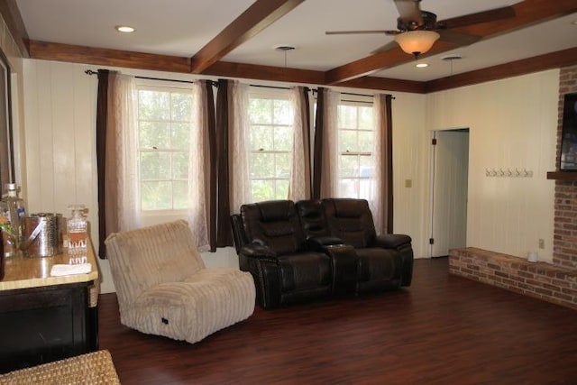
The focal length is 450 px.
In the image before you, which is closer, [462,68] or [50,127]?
[50,127]

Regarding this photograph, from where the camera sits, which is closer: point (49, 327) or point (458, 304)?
point (49, 327)

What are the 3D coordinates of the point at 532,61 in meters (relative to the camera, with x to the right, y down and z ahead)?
(2.70, -1.45, 4.99)

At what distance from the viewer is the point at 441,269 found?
607 cm

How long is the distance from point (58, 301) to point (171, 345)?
1.77m

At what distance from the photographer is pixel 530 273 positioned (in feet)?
15.7

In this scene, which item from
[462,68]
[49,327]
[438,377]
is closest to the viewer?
[49,327]

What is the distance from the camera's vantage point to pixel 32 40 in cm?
437

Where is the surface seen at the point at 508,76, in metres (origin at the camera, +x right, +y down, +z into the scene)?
(2.60, -1.37, 5.32)

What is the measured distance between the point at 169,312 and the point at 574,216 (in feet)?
13.5

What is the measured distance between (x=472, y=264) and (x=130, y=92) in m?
4.42

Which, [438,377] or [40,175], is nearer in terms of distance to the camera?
[438,377]

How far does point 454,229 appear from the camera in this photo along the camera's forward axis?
6910mm

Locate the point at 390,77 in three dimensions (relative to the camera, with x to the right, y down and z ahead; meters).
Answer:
(1.41, -1.59, 6.19)

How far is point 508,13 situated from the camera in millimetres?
2768

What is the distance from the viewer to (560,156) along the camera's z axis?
474 centimetres

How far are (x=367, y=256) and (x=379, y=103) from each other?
2373mm

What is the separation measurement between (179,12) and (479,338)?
3.52 metres

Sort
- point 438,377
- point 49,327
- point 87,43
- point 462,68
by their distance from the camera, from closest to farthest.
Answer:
point 49,327 < point 438,377 < point 87,43 < point 462,68

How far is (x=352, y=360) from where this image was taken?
3258 millimetres

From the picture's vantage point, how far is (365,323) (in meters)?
4.02

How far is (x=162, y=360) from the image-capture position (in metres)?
3.24

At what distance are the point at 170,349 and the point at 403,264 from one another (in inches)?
106
